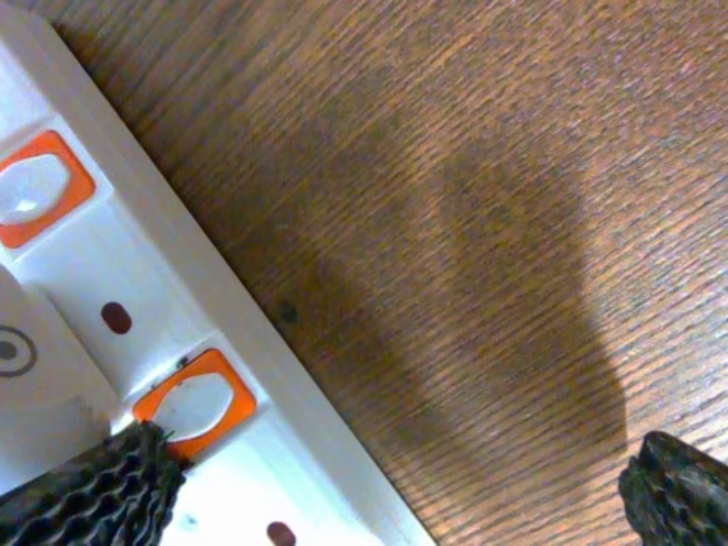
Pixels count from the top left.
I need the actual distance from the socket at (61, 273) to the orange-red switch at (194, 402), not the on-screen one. 0.037 m
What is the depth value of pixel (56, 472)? 0.075 m
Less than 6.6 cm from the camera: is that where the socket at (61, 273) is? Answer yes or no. no
